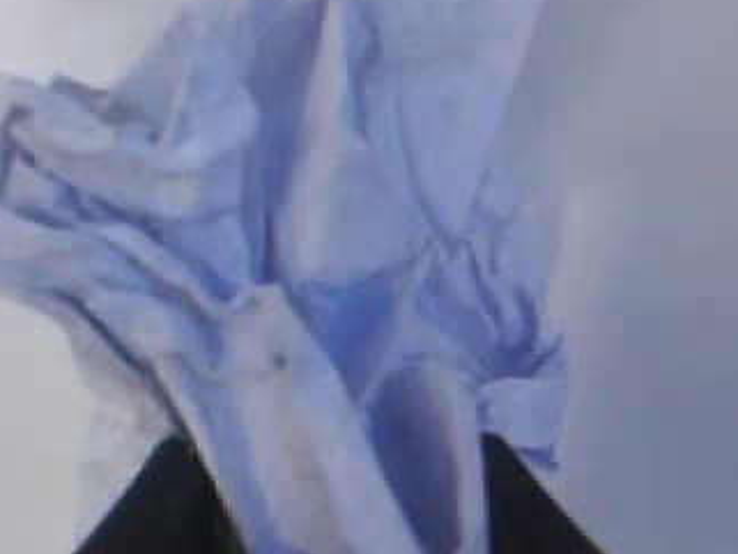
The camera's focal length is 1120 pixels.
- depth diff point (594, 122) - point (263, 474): 82 mm.
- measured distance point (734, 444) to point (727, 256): 32 mm.
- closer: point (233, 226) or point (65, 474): Point (233, 226).
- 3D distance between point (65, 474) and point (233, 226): 115 mm.
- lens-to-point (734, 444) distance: 188 mm.
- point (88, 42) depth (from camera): 185 mm.
